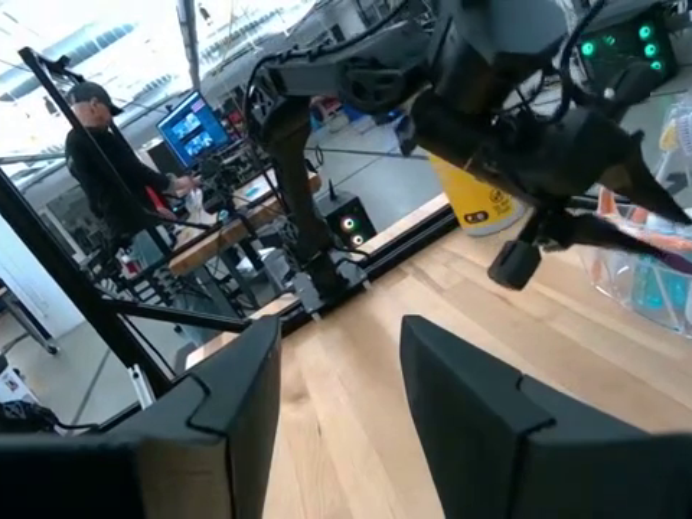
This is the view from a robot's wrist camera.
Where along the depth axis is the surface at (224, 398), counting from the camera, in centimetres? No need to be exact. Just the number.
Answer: 6
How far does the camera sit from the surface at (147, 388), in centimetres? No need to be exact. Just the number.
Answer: 77
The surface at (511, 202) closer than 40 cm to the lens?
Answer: No.
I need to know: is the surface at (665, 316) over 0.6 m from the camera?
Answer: No.
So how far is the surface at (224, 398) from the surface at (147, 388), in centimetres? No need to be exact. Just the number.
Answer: 80
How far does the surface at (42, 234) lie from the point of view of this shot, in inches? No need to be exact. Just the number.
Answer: 27
